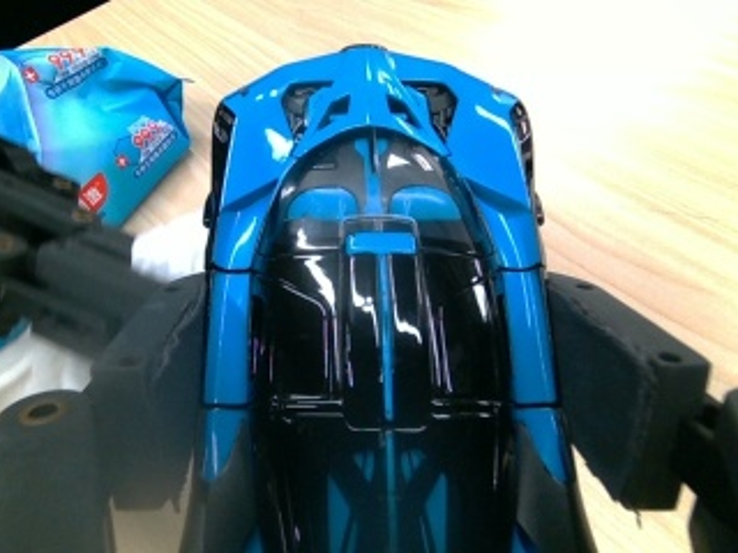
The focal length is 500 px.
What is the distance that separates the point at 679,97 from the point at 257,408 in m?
0.309

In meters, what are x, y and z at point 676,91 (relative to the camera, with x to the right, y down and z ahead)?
(0.170, -0.103, 0.292)

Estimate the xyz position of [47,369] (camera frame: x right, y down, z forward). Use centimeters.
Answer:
(-7.9, 2.3, 11.7)

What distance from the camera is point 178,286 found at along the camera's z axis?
84mm

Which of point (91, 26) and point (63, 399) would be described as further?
point (91, 26)

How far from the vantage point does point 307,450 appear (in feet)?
0.214

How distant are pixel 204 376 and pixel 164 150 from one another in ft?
0.808

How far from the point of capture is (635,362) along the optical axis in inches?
2.66

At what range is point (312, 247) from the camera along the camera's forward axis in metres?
0.078

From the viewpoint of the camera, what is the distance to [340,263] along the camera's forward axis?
0.075m

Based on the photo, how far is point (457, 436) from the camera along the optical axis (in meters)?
0.067

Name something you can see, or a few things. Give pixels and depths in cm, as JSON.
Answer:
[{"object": "car", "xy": [374, 231], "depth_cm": 7.7}]

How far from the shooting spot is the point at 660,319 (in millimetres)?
214

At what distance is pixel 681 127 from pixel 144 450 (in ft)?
0.997

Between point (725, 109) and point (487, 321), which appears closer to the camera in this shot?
point (487, 321)

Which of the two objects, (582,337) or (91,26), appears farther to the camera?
(91,26)

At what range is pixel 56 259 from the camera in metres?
0.102
